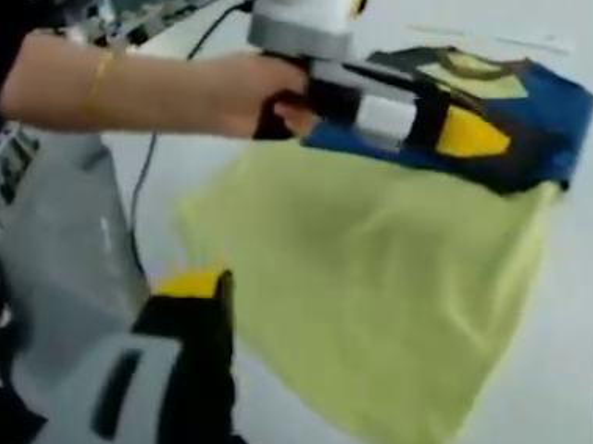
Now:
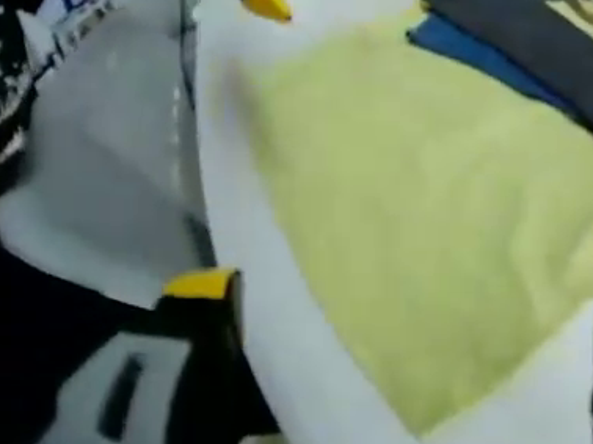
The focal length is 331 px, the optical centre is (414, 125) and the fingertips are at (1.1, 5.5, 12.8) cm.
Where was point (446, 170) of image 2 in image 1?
[361, 255]
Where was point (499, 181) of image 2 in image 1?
[410, 250]
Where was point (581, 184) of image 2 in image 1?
[481, 232]
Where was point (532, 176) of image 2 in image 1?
[437, 238]
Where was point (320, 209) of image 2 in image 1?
[268, 314]
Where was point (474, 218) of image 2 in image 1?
[397, 289]
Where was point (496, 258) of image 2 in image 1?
[426, 317]
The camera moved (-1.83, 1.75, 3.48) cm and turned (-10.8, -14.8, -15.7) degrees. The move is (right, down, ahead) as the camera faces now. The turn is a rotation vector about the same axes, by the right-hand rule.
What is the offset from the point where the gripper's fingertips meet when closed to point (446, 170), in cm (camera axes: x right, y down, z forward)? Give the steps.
Match in image 1: (361, 255)
Lens distortion: too large to triangulate
Depth: about 22.6 cm
Right of the camera = (x - centre x) * depth / focal length = (446 - 414) * 22.6 / 331 = 2.2 cm
Down from the camera = (y - centre y) * depth / focal length = (170 - 125) * 22.6 / 331 = 3.1 cm
Offset = (right, down, depth) - fingertips = (2.2, 3.1, 22.6) - (1.1, 5.5, 12.8) = (1.1, -2.4, 9.8) cm
If I closed now, would that point be between the fingertips? no
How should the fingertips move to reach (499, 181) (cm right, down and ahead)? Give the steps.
Match in image 1: (410, 250)
Lens distortion: too large to triangulate
Depth: about 21.3 cm
Right of the camera: about 5.7 cm
Down from the camera: about 3.7 cm
Offset = (right, down, depth) - fingertips = (5.7, 3.7, 21.3) - (1.1, 5.5, 12.8) = (4.6, -1.8, 8.5) cm
If I closed now, would that point be between the fingertips? no
